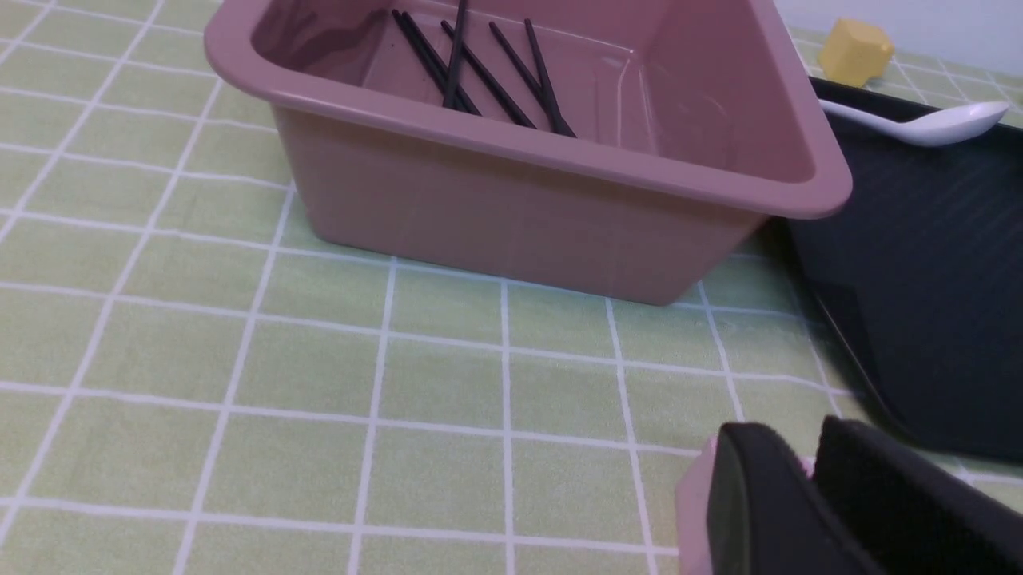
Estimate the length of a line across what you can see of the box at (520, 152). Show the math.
Physical size ≈ 21.4 cm
Edges: (286, 152), (841, 152)
Apparent size = 841 - 286 = 555 px
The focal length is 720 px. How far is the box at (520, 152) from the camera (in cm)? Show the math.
Distance = focal length × physical size / apparent size = 720 × 21.4 / 555 = 27.8 cm
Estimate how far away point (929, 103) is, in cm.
56.9
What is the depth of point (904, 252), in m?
0.394
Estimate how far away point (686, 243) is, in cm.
29.0
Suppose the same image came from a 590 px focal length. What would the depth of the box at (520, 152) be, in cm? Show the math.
Distance = focal length × physical size / apparent size = 590 × 21.4 / 555 = 22.7 cm
